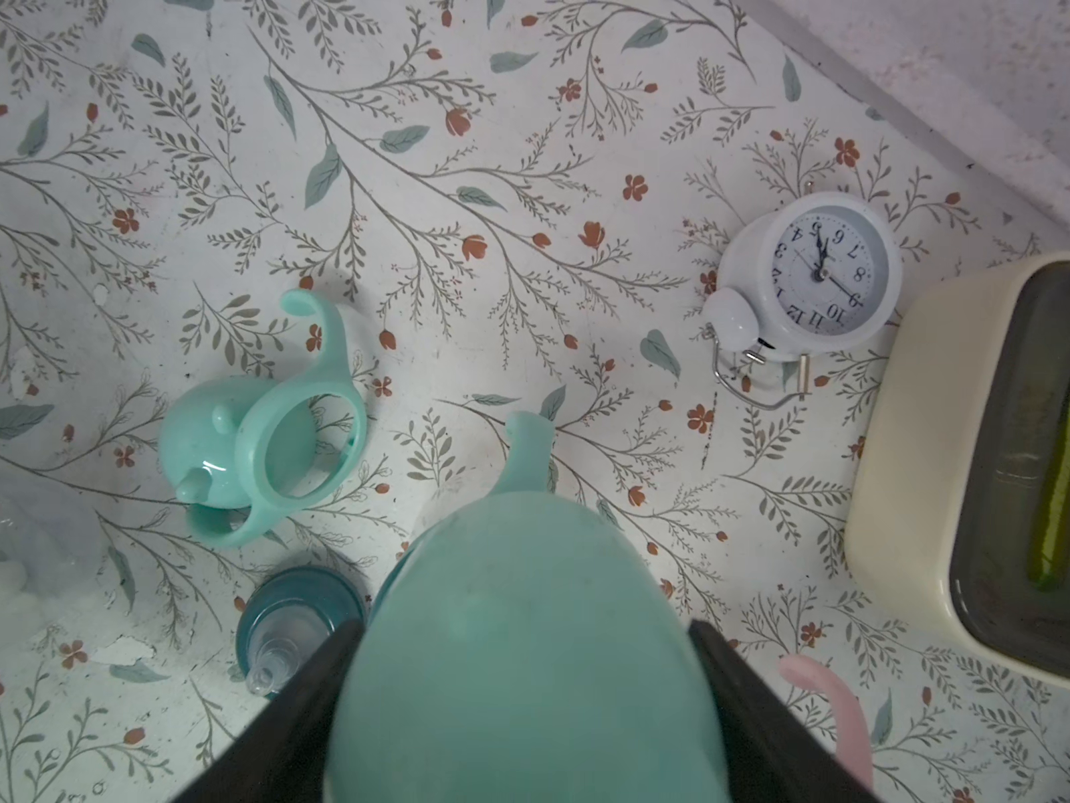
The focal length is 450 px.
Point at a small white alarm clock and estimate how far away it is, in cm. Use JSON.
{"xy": [809, 269], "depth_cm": 25.5}
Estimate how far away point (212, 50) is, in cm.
27.2
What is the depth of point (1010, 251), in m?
0.308
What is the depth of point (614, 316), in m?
0.282
